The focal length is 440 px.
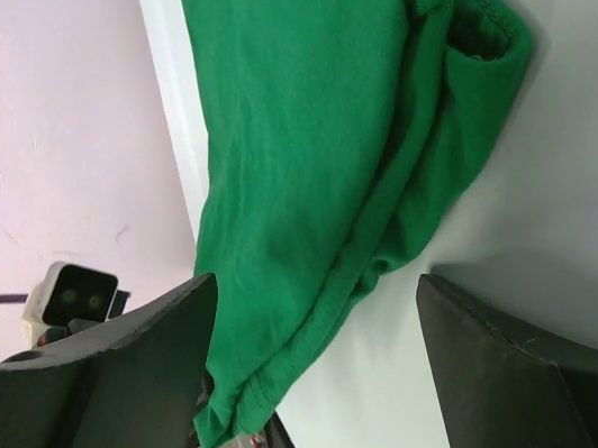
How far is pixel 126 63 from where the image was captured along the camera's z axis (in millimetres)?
714

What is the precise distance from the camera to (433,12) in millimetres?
88

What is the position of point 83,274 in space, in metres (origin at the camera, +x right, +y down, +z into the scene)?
(-0.151, 0.035, 0.315)

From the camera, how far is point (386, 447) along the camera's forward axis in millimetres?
243

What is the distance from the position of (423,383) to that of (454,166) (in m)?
0.11

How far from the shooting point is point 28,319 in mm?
295

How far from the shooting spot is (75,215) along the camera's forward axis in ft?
2.56

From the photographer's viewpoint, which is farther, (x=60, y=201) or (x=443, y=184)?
(x=60, y=201)

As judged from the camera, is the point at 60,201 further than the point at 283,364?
Yes

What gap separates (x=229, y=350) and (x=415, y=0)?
16.1 centimetres

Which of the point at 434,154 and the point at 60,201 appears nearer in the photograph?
the point at 434,154

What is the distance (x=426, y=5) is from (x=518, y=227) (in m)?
0.06

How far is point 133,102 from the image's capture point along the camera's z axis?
29.26 inches

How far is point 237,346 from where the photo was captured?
192mm

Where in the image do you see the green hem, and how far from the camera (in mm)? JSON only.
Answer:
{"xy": [414, 149], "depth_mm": 109}

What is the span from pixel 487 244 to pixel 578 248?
28mm

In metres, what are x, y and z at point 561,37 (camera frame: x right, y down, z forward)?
(0.054, -0.039, 0.086)

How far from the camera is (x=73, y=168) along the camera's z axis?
2.451 feet
